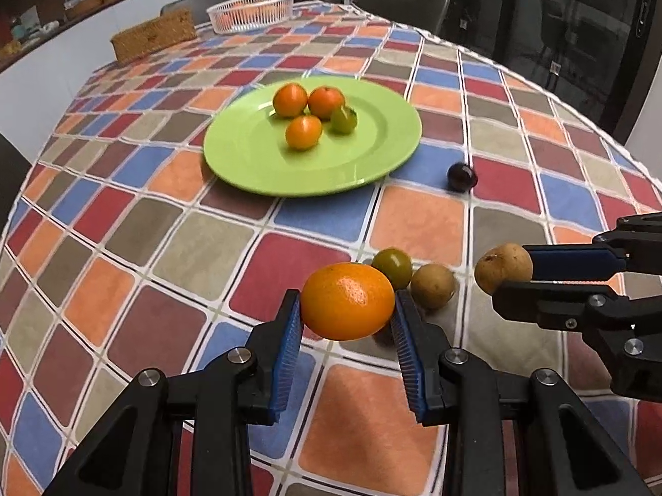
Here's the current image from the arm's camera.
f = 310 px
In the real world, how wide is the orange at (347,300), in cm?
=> Close to 3.5 cm.
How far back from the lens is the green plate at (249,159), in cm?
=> I'd say 27.7 cm.
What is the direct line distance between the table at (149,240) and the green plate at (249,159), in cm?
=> Roughly 12.0 cm in a straight line.
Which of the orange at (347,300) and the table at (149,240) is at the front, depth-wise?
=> I'd say the orange.
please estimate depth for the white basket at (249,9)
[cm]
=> Somewhere near 65.7 cm.
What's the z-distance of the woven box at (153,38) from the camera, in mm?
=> Around 641 mm.
